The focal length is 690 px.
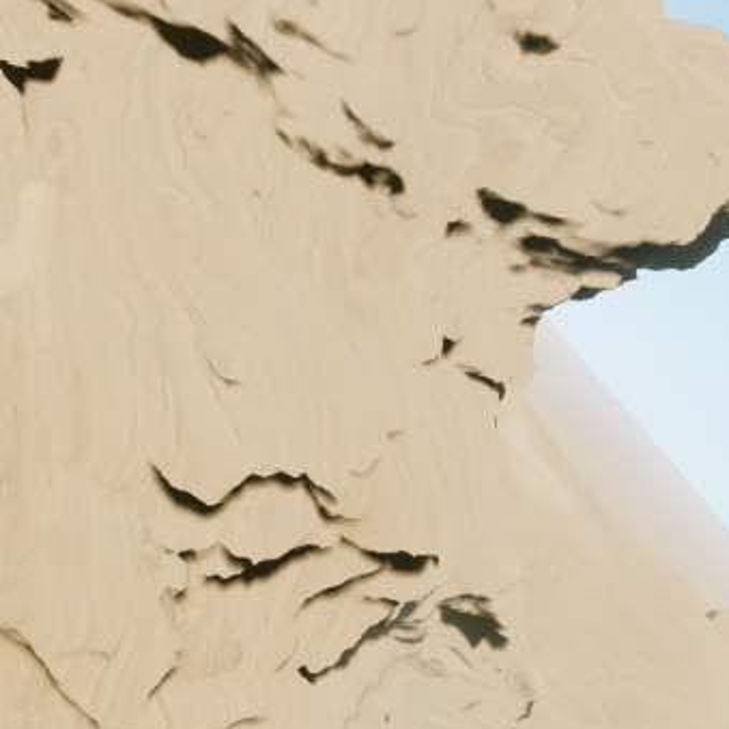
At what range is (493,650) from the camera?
67236 millimetres

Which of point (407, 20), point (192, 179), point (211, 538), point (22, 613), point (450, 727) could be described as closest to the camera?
point (22, 613)

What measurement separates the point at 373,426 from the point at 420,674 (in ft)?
117

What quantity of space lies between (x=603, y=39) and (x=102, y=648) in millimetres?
38651

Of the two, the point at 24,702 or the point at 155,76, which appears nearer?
the point at 24,702

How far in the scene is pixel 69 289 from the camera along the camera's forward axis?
90.3 ft

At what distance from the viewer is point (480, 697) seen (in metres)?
60.1

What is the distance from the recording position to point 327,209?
35414mm

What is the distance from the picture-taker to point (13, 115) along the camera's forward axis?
28404 mm

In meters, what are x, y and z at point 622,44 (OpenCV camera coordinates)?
(13.76, -17.62, 38.45)

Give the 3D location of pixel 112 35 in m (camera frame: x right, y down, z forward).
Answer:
(-12.60, -16.64, 31.31)

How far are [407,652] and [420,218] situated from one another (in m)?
39.9

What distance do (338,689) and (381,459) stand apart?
24.6 metres

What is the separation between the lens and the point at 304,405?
31.5 m

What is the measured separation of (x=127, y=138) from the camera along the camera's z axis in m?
31.6

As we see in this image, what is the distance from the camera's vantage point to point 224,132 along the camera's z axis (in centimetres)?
3374

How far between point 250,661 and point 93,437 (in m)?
15.0

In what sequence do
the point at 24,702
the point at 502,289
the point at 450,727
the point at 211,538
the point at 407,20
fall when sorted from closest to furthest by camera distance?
1. the point at 24,702
2. the point at 211,538
3. the point at 407,20
4. the point at 502,289
5. the point at 450,727

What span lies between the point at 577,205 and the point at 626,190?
2471 millimetres

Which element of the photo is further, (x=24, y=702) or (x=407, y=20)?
(x=407, y=20)

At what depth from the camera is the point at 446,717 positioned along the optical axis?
56.0 m

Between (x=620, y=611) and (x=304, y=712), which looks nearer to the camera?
(x=304, y=712)

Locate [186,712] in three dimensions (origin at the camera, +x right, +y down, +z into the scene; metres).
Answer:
(-7.90, 14.73, 30.88)
